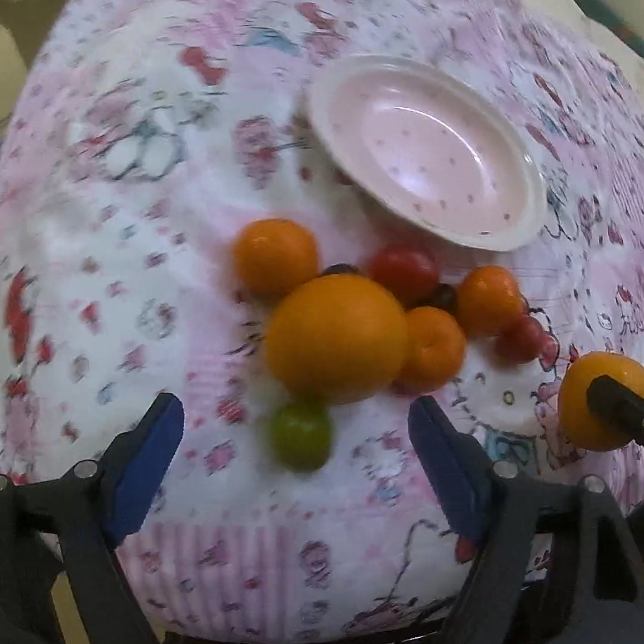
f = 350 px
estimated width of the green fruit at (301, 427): 0.027 metres
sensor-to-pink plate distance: 0.238 metres
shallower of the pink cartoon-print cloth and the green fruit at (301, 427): The green fruit
